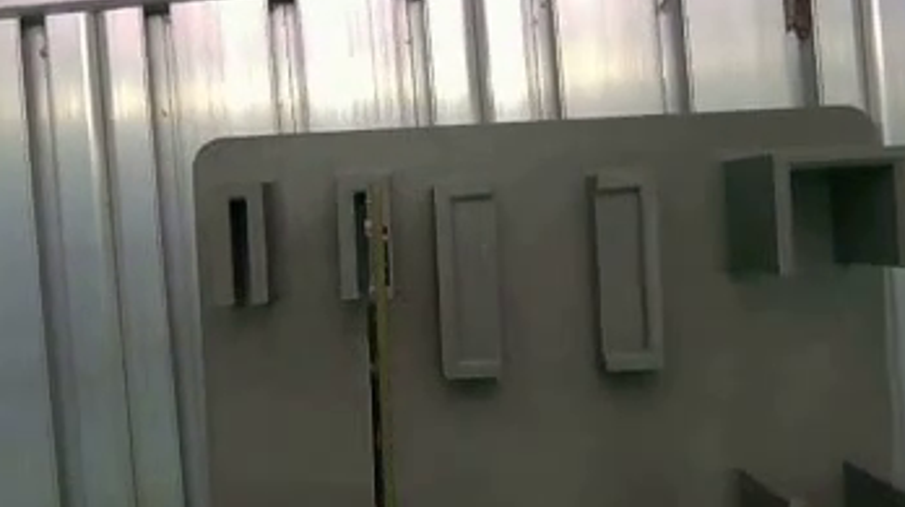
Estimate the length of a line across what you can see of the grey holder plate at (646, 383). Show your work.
Real span ≈ 20.6 cm
Edge pixels: (213, 453), (891, 429)
Span in pixels = √((891 - 213)² + (453 - 429)²) = 678 px
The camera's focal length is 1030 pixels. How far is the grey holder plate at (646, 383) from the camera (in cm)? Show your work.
Depth = focal length · real span / span in pixels = 1030 · 20.6 / 678 = 31.3 cm
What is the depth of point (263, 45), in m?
0.325
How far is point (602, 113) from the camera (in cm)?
31.7
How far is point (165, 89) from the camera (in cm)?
33.0
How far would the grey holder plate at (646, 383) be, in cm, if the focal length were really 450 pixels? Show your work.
Depth = focal length · real span / span in pixels = 450 · 20.6 / 678 = 13.7 cm
